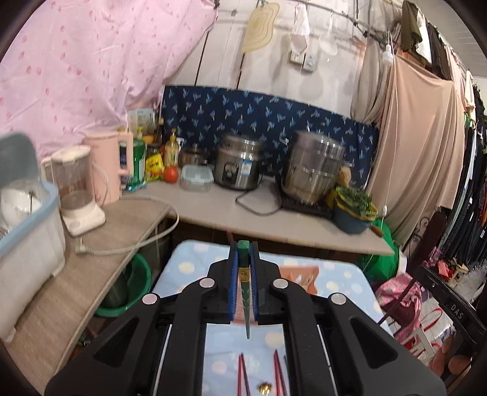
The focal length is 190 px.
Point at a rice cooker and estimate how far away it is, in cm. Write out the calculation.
Pixel: (239, 166)
Edge pixels: (235, 190), (242, 136)
Span in pixels = sqrt((242 - 235)^2 + (190 - 136)^2) = 54 px
Actual span: about 26.7 cm
Distance from the camera = focal length * actual span / span in pixels = 190 * 26.7 / 54 = 93.9 cm
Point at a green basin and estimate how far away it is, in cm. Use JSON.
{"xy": [133, 286], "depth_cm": 59.7}
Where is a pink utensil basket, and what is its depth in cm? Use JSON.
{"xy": [300, 275], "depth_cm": 39.3}
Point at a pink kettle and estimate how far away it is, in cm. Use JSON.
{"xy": [111, 166], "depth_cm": 52.0}
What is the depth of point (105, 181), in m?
0.512
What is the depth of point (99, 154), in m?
0.462
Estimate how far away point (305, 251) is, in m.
0.764
